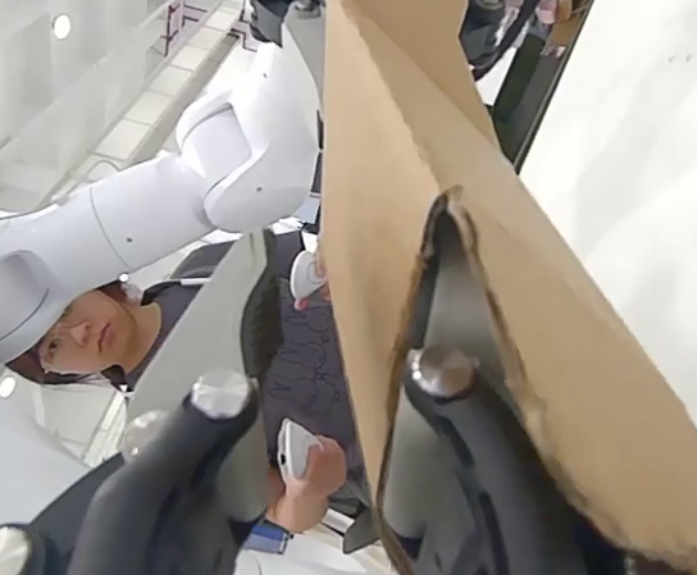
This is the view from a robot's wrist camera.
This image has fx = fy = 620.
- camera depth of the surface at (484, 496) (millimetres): 75
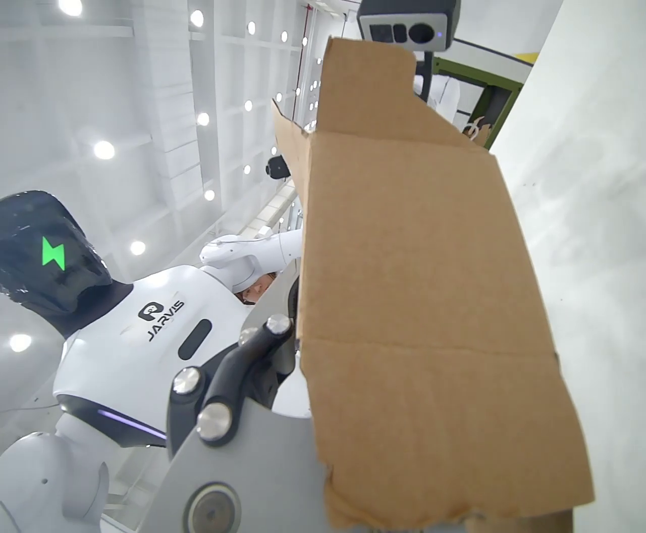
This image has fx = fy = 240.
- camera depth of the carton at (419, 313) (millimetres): 63
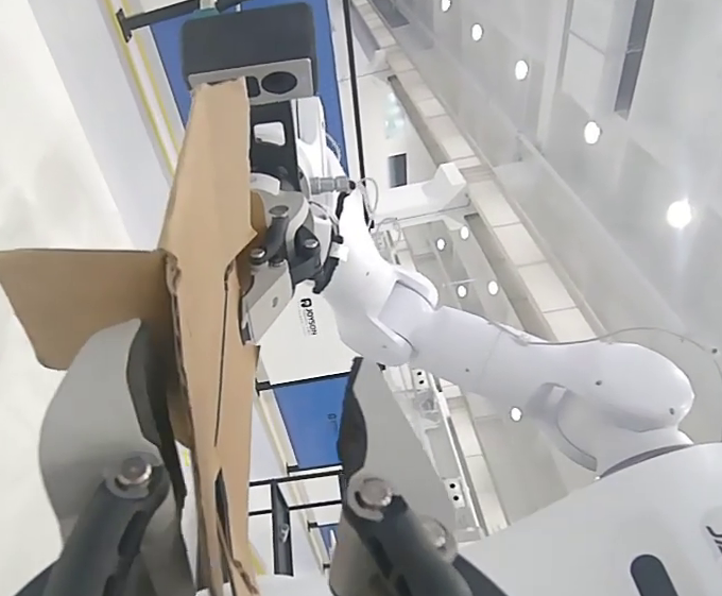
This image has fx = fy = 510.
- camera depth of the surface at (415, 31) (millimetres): 7586
